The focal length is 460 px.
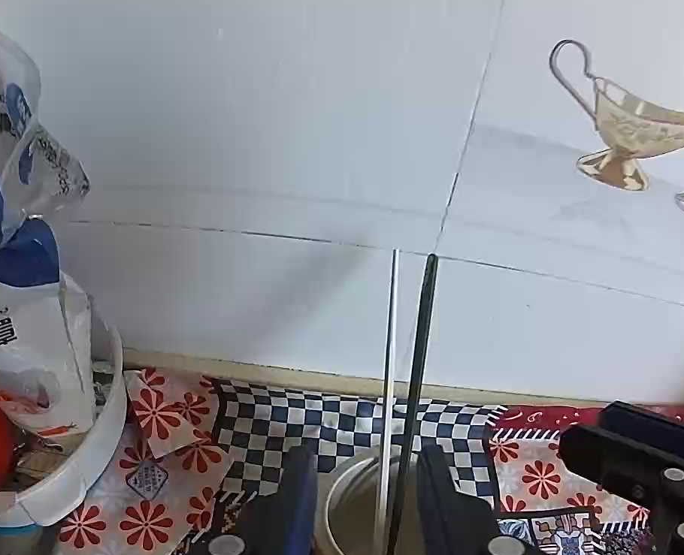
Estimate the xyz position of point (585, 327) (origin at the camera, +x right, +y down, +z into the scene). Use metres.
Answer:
(0.192, 0.035, 0.328)

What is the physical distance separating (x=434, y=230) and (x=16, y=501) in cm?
30.8

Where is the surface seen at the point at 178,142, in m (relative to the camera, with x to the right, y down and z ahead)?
(-0.099, -0.084, 0.261)

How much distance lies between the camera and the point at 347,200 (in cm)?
28.1

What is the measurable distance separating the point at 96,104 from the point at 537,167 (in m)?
0.270

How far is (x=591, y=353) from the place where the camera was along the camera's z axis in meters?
0.344

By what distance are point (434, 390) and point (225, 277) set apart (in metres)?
0.191

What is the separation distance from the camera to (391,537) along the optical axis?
25.4cm

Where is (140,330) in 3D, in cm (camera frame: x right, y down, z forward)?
(-16.9, 3.9, 35.8)

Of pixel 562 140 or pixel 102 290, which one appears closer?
pixel 562 140

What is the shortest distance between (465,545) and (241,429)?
324 mm

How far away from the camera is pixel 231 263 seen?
0.315 metres

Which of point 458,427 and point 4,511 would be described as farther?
point 458,427

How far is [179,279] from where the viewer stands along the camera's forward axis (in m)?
0.324

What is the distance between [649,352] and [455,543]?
1.184 feet

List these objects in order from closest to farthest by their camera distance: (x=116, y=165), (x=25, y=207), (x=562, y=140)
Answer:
(x=25, y=207)
(x=562, y=140)
(x=116, y=165)

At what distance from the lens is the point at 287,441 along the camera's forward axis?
36.5cm

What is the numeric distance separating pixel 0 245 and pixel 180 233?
158mm

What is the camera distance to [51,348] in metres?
0.211

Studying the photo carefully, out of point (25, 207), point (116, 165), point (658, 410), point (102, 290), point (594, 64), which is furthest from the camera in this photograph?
point (658, 410)

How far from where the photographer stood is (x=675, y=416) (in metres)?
0.374

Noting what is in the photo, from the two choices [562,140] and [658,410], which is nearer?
[562,140]

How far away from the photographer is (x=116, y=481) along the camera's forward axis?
0.305 meters
